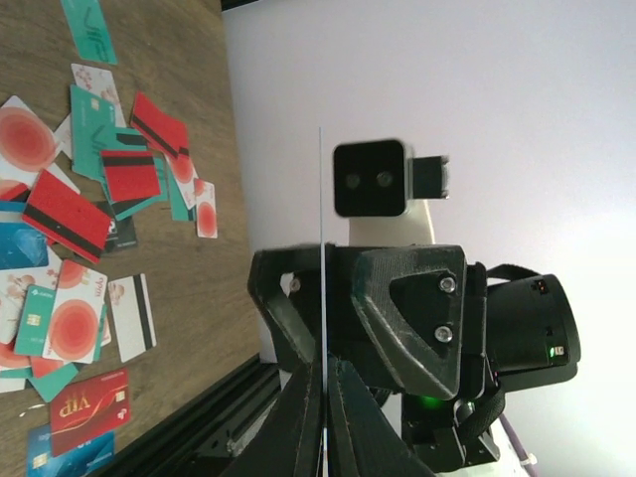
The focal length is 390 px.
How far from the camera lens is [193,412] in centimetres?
50.6

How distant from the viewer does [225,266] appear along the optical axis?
62.6cm

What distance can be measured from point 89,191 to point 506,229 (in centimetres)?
59.8

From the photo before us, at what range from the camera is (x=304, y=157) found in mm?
740

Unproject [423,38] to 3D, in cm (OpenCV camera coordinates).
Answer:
(17.8, -35.7, 67.6)

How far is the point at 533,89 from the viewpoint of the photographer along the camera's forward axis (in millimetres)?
628

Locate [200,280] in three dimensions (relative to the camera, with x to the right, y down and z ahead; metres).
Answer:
(-0.174, 0.055, 0.556)

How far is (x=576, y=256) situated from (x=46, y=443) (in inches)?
28.15

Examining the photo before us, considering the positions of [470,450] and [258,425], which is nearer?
[470,450]

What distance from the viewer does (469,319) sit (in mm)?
191

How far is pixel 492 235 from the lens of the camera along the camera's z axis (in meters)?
0.65

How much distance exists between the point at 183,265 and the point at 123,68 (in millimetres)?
250

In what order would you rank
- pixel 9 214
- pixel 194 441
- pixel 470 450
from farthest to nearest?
1. pixel 194 441
2. pixel 9 214
3. pixel 470 450

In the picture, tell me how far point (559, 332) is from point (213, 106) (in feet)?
1.96

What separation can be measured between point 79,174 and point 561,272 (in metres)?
0.68

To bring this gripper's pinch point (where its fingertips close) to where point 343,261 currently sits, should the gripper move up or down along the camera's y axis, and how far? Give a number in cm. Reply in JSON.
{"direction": "up", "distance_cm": 2.5}

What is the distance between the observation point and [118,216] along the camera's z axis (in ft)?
1.37

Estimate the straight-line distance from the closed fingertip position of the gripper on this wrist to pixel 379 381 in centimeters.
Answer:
8.4

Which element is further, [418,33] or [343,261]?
[418,33]

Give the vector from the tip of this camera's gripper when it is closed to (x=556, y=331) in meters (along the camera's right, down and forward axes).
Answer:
(0.137, 0.018, 0.131)

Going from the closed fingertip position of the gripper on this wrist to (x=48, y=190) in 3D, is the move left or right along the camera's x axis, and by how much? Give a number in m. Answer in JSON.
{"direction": "left", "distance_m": 0.242}

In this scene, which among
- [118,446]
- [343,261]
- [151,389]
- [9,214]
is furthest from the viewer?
[151,389]

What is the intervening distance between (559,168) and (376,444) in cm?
69.2

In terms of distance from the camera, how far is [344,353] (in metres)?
0.18

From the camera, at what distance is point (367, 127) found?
2.321 feet

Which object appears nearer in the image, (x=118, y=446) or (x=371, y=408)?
(x=371, y=408)

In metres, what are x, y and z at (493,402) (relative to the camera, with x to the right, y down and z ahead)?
(0.119, 0.112, 0.269)
